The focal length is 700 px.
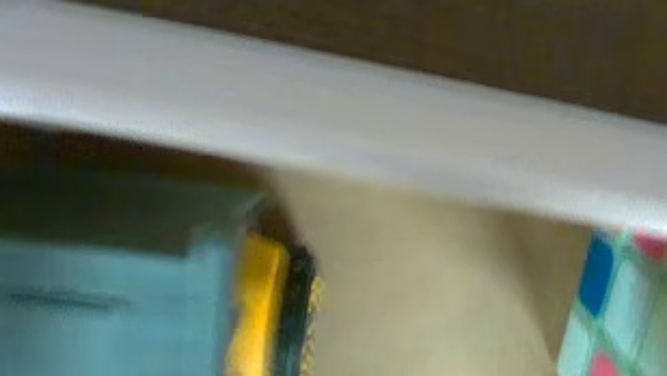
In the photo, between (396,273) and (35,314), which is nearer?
(35,314)

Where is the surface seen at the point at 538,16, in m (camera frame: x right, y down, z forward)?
(0.043, -0.036, 0.146)

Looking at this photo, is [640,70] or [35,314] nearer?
[35,314]

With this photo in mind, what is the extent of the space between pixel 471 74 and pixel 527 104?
0.01m

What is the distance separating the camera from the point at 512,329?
0.530 ft

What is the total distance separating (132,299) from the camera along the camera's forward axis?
0.09m

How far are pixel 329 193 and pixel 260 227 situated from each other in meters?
0.02

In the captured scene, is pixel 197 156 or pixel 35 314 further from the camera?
pixel 197 156

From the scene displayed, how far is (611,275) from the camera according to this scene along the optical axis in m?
0.14

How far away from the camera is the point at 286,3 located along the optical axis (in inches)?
5.83

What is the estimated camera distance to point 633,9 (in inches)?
5.70

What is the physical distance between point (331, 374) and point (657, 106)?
0.10m

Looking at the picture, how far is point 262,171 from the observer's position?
0.15 m

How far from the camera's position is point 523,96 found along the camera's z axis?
150 mm

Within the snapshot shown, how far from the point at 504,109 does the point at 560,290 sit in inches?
1.97

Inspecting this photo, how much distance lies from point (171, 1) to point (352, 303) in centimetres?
7.5

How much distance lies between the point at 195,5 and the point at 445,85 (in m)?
0.05

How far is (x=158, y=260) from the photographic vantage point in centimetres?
9.2

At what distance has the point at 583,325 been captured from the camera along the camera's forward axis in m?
0.15

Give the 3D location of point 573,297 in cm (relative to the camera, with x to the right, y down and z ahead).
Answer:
(5.7, 2.6, 15.9)

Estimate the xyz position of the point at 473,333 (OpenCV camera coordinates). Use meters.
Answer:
(0.034, 0.035, 0.162)
